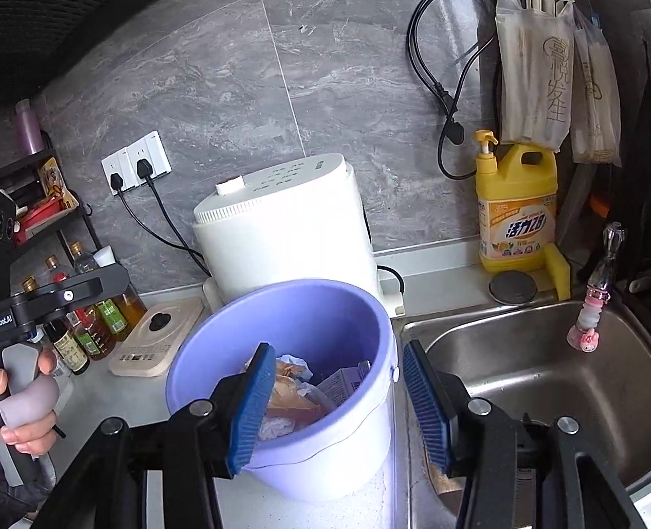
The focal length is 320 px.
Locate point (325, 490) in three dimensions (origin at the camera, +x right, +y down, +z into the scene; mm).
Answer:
(-2, 203, 232)

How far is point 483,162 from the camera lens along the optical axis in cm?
41.3

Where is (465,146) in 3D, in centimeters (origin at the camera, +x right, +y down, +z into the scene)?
(22.6, -19.2, 45.3)

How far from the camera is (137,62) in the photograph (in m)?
0.43

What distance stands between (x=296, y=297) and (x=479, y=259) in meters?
0.38

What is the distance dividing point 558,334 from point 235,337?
1.605ft

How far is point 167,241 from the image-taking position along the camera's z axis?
61.9cm

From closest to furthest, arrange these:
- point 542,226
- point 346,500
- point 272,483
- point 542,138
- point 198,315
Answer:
point 272,483 < point 346,500 < point 542,138 < point 542,226 < point 198,315

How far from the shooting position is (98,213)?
60.4cm

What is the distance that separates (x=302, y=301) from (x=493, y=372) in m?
0.37

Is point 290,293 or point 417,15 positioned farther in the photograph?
point 417,15

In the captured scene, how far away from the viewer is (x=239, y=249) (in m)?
0.33

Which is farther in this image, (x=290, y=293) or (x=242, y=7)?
(x=242, y=7)

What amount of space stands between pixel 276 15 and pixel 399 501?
663 mm

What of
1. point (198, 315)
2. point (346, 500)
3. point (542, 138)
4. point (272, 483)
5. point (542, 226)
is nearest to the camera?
point (272, 483)

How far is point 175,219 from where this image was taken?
591mm

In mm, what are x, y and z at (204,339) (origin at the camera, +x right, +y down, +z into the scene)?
(-120, 74, 292)

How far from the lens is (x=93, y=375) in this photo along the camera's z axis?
0.53m

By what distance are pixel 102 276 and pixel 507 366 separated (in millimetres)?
565

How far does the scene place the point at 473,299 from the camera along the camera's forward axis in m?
0.46

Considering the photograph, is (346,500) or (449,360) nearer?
(346,500)

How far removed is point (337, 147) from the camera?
0.49 meters

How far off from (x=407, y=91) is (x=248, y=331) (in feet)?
1.36
